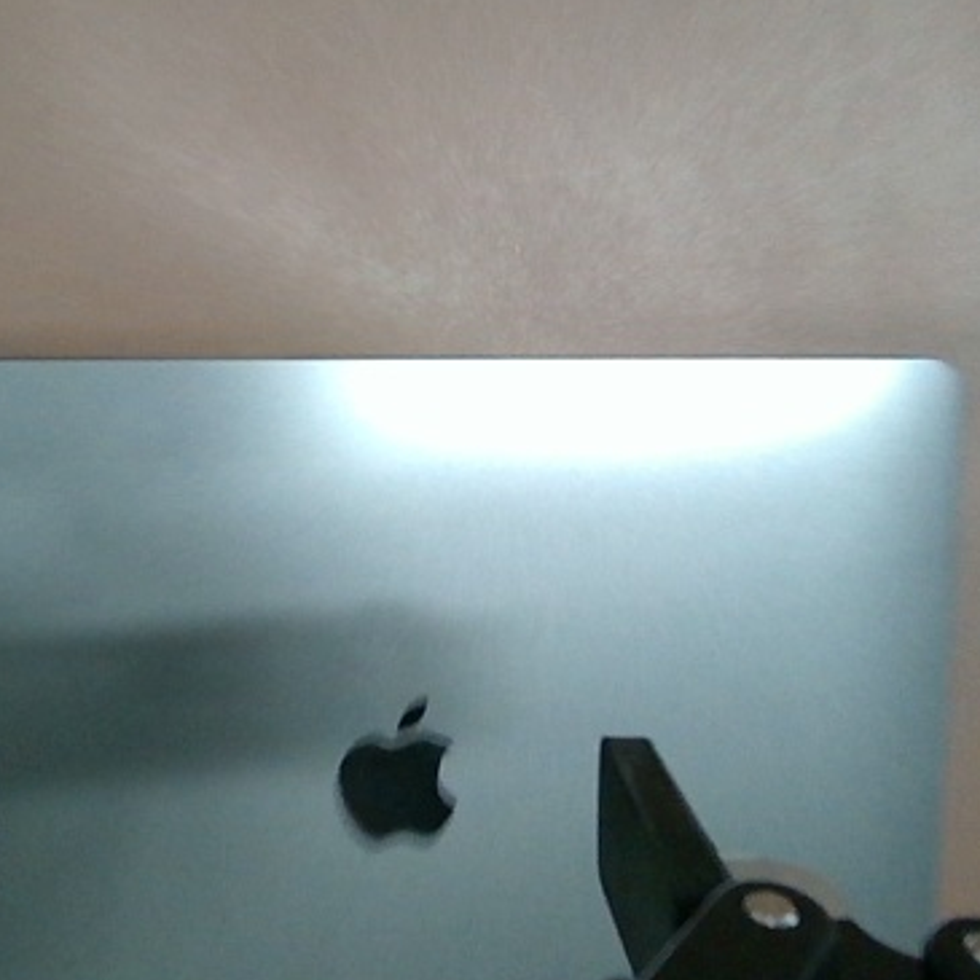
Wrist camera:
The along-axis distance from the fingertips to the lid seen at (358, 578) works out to 11 cm.
